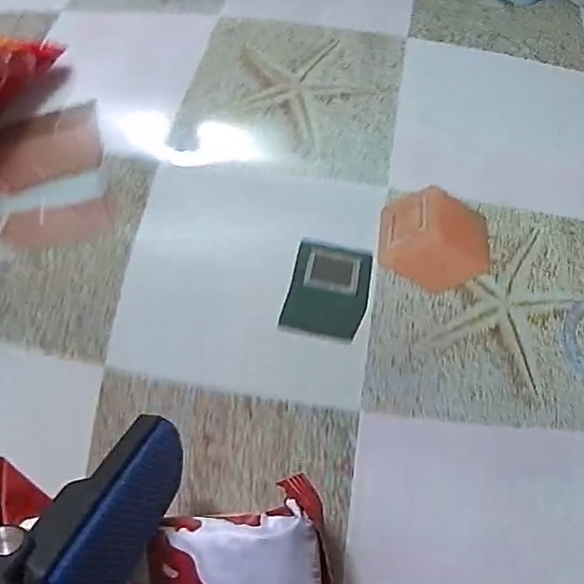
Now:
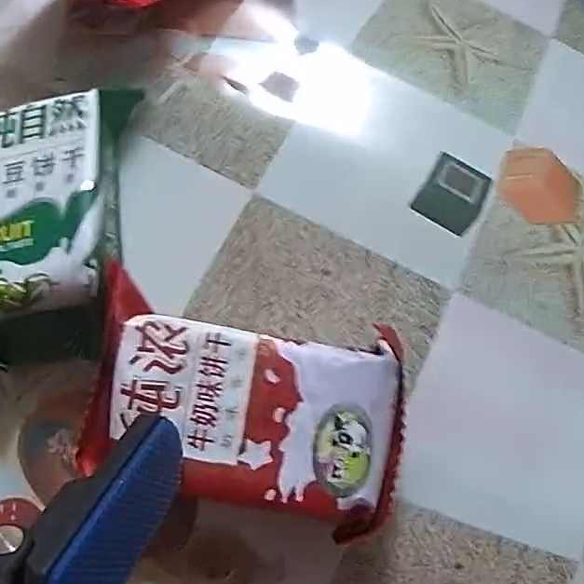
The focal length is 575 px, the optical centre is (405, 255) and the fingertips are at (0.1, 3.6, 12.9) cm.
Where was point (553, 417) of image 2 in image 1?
[523, 515]
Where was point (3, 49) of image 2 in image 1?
out of view
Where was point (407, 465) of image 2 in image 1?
out of view
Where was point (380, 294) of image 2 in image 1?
[276, 444]
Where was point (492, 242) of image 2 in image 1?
[391, 335]
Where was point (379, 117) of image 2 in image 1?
[220, 221]
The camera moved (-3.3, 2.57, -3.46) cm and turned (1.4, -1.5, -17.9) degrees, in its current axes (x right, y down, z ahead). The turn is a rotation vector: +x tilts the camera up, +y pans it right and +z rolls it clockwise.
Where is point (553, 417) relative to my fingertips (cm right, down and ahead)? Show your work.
In image 1: (523, 515)
Lens distortion: too large to triangulate
Estimated depth ≈ 16.0 cm
Right of the camera ≈ 4.4 cm
Down from the camera ≈ 4.8 cm
From the fingertips = (right, down, depth) − fingertips = (4.4, 4.8, 16.0) − (0.1, 3.6, 12.9) = (4.3, 1.2, 3.1) cm
Between the fingers? no
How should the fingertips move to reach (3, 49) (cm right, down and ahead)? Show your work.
In image 1: out of view, so can't triangulate
Estimated depth ≈ 16.0 cm
Right of the camera ≈ -14.5 cm
Down from the camera ≈ -7.4 cm
From the fingertips = (right, down, depth) − fingertips = (-14.5, -7.4, 16.0) − (0.1, 3.6, 12.9) = (-14.6, -11.0, 3.1) cm
Between the fingers? no
